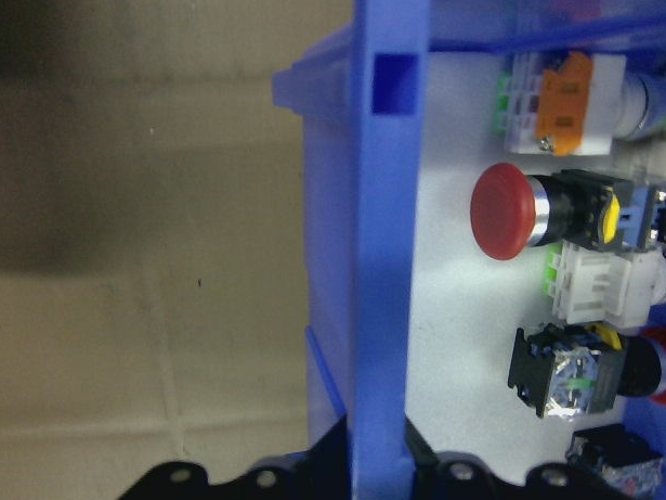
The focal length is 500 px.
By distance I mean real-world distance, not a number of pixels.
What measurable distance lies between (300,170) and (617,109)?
18.5 centimetres

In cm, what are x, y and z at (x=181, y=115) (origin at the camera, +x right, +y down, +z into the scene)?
(-9.4, -8.3, 31.2)

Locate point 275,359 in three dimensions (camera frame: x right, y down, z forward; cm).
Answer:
(-4.2, 8.0, 36.7)

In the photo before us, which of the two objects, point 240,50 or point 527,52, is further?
point 240,50

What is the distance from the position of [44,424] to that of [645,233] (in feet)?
1.325

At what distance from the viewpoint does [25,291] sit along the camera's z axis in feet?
1.111

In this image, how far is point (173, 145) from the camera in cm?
31.7

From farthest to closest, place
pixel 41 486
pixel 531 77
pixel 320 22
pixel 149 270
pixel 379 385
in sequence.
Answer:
pixel 41 486, pixel 149 270, pixel 320 22, pixel 531 77, pixel 379 385

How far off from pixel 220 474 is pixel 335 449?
31.2 cm

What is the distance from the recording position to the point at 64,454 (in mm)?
380

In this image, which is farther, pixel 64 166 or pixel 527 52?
pixel 64 166

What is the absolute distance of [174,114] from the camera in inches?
12.25

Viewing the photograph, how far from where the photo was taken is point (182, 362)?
363mm

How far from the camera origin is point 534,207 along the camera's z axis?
206 mm

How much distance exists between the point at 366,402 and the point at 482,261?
0.513 feet

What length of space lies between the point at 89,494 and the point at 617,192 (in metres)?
0.420

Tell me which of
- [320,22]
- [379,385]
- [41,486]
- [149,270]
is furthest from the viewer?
[41,486]

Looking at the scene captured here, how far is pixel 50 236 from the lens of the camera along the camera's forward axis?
32.9 centimetres

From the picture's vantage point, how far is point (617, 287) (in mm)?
222

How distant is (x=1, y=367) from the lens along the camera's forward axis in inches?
13.94

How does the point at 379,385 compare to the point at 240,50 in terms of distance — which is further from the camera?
the point at 240,50

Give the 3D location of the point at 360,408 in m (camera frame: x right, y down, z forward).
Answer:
(0.005, 0.032, 0.102)

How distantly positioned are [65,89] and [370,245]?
0.941 ft
